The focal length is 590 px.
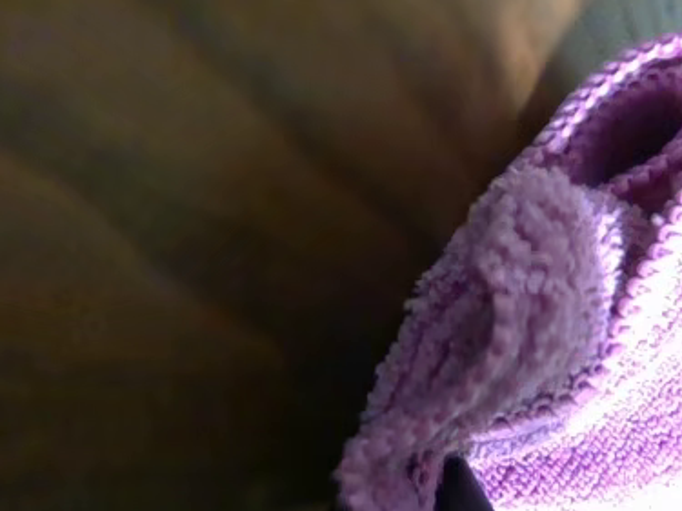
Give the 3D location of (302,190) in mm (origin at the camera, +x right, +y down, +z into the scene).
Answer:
(-4, -7, 66)

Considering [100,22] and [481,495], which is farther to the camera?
[481,495]

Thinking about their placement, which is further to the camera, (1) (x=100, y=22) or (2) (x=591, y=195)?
(2) (x=591, y=195)

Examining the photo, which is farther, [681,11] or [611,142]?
[681,11]

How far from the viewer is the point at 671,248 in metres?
0.086

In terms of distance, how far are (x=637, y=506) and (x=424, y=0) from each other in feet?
0.321

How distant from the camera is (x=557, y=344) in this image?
7.8cm

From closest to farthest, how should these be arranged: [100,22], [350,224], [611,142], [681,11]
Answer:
1. [100,22]
2. [350,224]
3. [611,142]
4. [681,11]

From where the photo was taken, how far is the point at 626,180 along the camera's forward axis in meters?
0.093

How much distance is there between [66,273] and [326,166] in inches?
1.14

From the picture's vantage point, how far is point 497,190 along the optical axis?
0.281 ft

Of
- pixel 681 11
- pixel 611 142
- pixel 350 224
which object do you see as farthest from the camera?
pixel 681 11

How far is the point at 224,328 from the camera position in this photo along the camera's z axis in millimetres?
65

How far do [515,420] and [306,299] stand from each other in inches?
1.56

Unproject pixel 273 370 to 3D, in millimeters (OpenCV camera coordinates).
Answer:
(-8, 14, 73)

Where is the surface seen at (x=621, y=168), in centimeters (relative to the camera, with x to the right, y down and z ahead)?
(5.0, -1.5, 10.0)

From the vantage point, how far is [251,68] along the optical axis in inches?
2.22

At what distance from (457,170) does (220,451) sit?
0.050 metres

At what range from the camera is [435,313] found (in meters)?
0.081

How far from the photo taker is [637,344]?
3.57 inches

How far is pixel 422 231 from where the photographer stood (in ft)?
0.279

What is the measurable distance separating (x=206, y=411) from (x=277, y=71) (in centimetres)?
3.7

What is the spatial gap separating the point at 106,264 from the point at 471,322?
45mm
